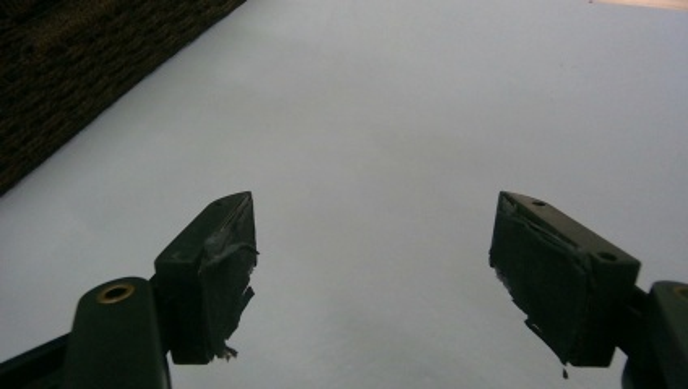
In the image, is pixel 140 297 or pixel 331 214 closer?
pixel 140 297

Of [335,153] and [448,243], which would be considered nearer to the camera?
[448,243]

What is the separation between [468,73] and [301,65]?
14.2cm

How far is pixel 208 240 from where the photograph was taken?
7.5cm

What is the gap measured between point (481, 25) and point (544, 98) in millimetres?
99

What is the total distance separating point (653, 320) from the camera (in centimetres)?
6.0

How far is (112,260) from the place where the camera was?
231 millimetres

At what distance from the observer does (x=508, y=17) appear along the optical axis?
30.2 centimetres

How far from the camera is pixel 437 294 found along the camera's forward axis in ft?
0.605

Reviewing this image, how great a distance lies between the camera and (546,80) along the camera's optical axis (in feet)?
0.835

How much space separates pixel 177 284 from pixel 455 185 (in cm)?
18.3

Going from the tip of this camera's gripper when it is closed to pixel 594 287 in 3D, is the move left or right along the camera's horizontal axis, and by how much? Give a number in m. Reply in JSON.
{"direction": "right", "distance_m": 0.037}

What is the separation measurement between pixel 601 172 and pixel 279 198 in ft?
0.648

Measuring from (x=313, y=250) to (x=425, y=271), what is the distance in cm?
6.6

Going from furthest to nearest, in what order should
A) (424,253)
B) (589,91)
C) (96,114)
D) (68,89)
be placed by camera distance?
(96,114) > (68,89) > (589,91) > (424,253)

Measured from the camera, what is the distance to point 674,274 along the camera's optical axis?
6.72 inches

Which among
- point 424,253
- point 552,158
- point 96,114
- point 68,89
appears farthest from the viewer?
point 96,114

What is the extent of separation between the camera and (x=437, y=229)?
205 mm

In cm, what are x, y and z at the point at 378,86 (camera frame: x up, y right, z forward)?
(8.6, 2.8, 28.1)

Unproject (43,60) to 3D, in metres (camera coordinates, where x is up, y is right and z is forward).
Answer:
(0.102, -0.230, 0.268)

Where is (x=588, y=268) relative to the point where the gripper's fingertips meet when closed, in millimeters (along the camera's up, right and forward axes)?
(-7, 36, -48)

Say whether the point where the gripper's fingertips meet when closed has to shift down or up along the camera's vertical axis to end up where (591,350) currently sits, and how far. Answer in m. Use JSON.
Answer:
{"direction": "down", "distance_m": 0.024}

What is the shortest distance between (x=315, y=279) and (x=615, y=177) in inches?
7.23

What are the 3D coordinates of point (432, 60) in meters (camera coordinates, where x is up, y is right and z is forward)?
(0.109, 0.073, 0.287)

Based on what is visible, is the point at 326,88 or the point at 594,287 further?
the point at 326,88

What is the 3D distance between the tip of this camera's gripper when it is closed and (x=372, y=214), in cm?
10.6

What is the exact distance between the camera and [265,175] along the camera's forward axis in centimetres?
24.9
